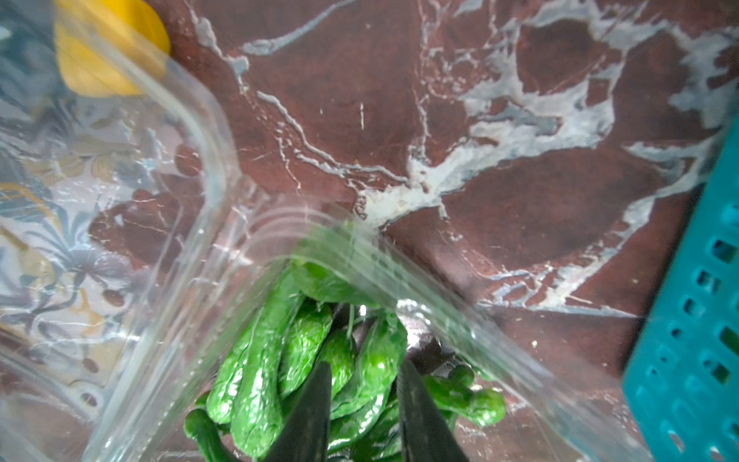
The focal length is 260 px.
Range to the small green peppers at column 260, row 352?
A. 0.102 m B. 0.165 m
A
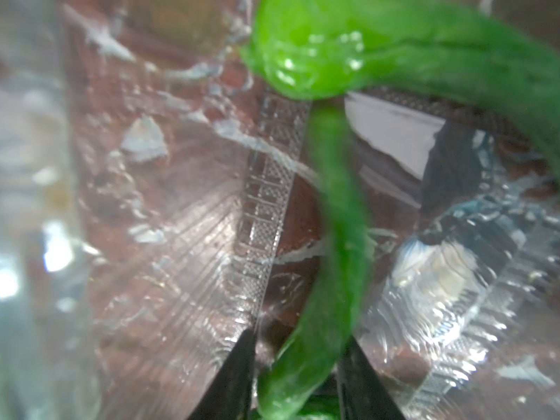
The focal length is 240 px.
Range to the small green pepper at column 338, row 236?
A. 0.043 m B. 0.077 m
B
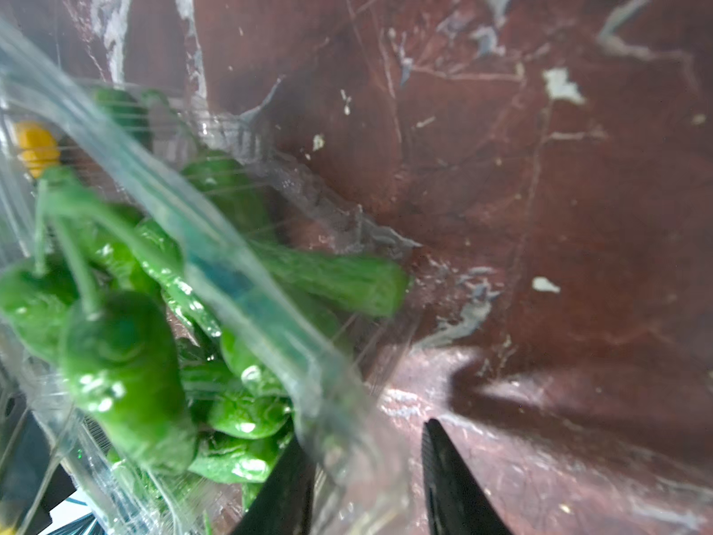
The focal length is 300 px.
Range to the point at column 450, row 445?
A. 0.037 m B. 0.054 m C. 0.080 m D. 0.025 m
C
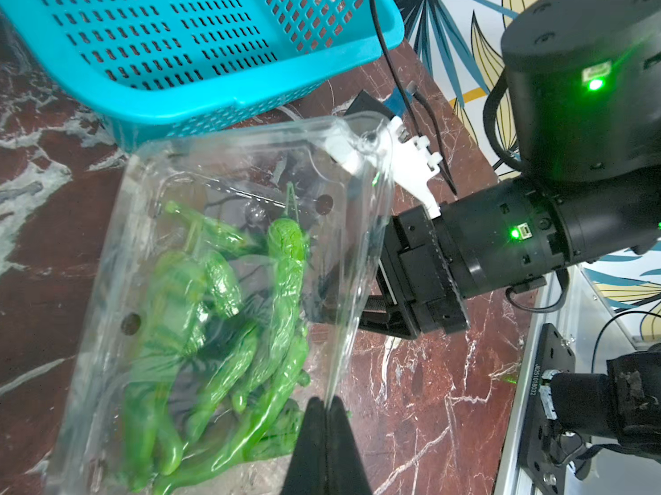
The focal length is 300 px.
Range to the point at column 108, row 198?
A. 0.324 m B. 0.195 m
B
